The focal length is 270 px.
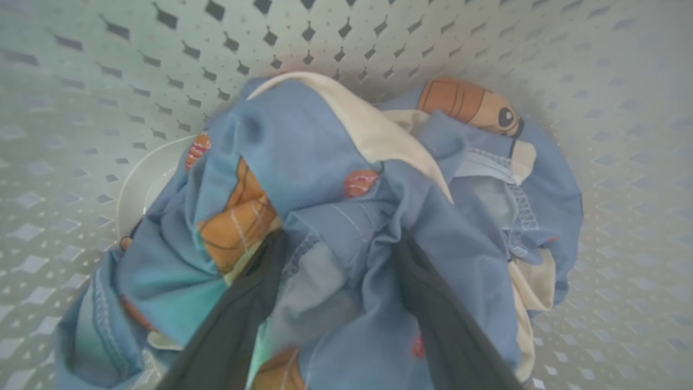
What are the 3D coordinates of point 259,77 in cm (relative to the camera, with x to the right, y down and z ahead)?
(-2.9, -3.8, 9.0)

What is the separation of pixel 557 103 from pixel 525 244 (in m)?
0.06

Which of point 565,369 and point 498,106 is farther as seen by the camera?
point 565,369

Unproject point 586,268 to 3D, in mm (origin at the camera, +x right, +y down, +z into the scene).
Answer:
(124, 40, 134)

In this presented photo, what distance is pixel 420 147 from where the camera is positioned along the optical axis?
0.09 m

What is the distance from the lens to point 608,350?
12.3 centimetres

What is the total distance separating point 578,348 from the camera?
134mm

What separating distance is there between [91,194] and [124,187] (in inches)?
0.44

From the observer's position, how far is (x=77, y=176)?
0.304 feet

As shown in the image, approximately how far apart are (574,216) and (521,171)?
46 mm

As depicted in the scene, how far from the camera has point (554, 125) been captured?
4.68 inches

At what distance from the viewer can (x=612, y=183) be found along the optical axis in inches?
4.55

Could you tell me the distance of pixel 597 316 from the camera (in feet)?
0.42

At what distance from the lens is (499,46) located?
0.09 metres

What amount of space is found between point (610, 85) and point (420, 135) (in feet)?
0.24

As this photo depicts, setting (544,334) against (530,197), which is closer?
(530,197)

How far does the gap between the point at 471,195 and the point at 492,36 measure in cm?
5.6

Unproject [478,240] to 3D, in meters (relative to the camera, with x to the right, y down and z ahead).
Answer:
(0.045, 0.017, 0.091)

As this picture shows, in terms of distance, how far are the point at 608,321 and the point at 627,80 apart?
11.3 centimetres

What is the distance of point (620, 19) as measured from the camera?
0.242 feet

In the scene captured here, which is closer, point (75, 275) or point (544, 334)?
point (75, 275)
